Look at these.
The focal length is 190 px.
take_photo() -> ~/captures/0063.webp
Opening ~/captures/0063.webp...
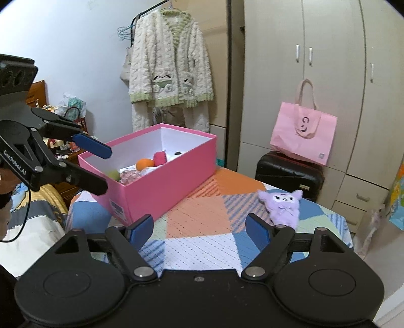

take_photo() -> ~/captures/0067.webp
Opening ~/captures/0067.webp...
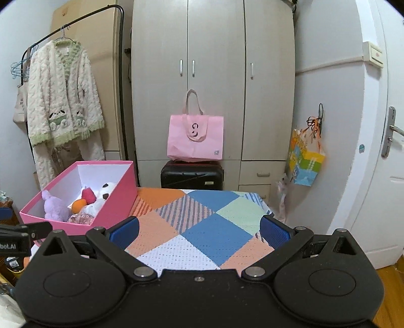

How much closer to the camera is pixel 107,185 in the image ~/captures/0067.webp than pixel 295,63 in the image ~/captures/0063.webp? 0.320 metres
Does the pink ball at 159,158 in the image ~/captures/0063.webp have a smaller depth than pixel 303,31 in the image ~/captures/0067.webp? yes
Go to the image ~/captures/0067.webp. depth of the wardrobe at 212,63 approx. 0.986 metres
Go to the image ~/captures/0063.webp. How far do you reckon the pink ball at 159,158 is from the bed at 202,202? approx. 0.174 metres
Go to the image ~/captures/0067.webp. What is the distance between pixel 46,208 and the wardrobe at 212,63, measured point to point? approx. 1.089 metres
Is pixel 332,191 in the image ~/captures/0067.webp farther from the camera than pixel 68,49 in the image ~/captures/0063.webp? no
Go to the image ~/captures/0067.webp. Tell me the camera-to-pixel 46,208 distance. approx. 0.317 metres
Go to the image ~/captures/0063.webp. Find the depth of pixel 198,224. approx. 0.362 metres
